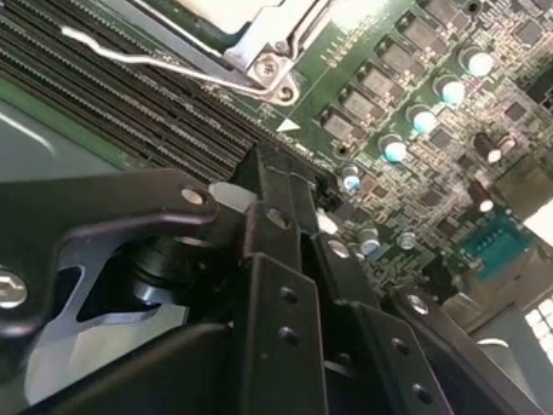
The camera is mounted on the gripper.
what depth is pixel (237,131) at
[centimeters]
approximately 21.0 cm
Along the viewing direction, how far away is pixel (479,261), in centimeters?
approximately 24.6 cm
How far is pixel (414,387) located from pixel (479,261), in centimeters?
approximately 17.3 cm
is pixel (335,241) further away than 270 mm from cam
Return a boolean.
false
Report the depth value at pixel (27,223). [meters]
approximately 0.079 m
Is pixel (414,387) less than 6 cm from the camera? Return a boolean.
false
